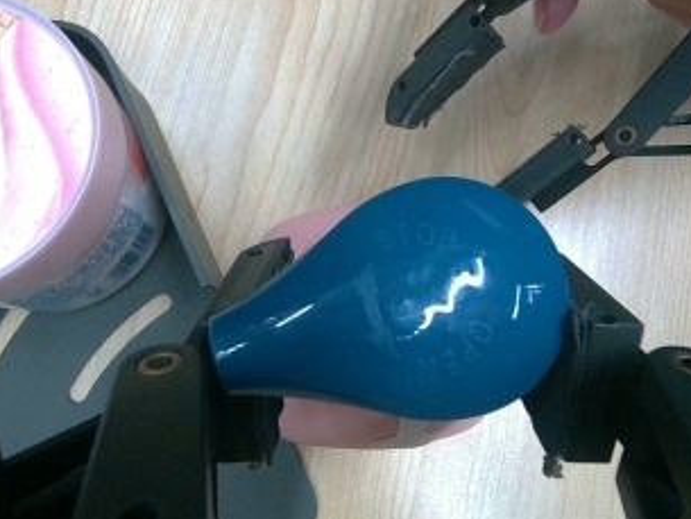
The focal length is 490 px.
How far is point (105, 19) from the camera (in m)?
0.228
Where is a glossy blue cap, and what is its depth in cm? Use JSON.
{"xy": [406, 325], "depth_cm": 6.8}
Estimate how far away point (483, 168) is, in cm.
22.4
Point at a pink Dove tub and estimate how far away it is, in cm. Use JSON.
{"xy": [19, 209], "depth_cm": 14.1}
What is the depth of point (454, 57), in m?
0.144
